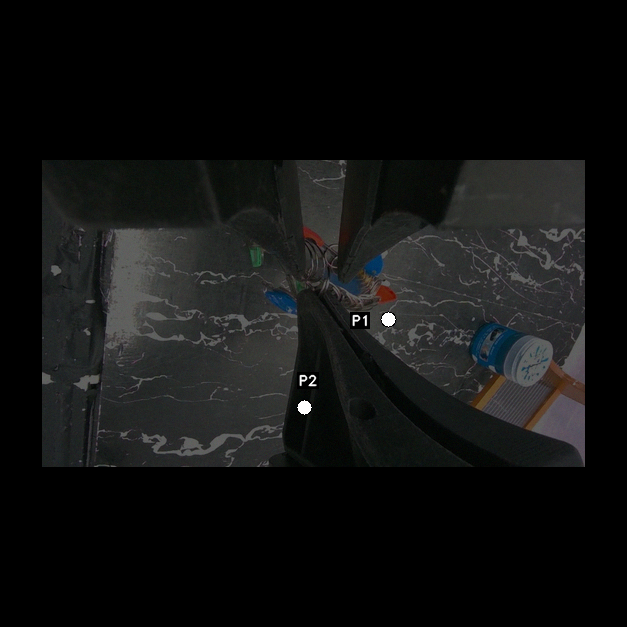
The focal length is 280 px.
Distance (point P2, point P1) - 21.2 centimeters
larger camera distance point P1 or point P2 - Point P1
